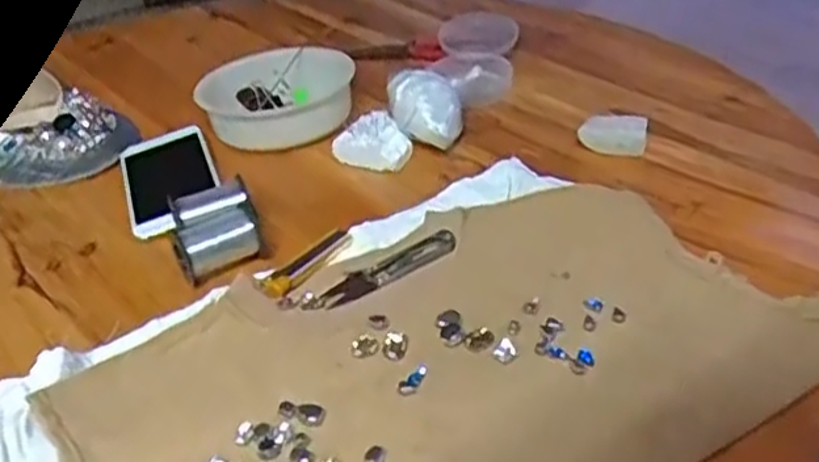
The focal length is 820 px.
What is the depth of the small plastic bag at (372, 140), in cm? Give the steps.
Opposite edges: (331, 143), (412, 144)
True size parallel to the image plane ~ 7.1 cm
Size in pixels = sqrt((412 - 331)**2 + (144 - 143)**2) = 81 px
Distance from the camera = focal length * true size / size in pixels = 820 * 7.1 / 81 = 71.9 cm
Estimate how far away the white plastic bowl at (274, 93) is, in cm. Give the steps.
Opposite edges: (196, 104), (355, 64)
True size parallel to the image plane ~ 15.8 cm
Size in pixels = sqrt((355 - 196)**2 + (104 - 64)**2) = 164 px
Distance from the camera = focal length * true size / size in pixels = 820 * 15.8 / 164 = 79.0 cm
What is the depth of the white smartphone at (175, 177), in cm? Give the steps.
Opposite edges: (126, 201), (216, 169)
True size parallel to the image plane ~ 8.2 cm
Size in pixels = sqrt((216 - 126)**2 + (201 - 169)**2) = 96 px
Distance from the camera = focal length * true size / size in pixels = 820 * 8.2 / 96 = 70.0 cm
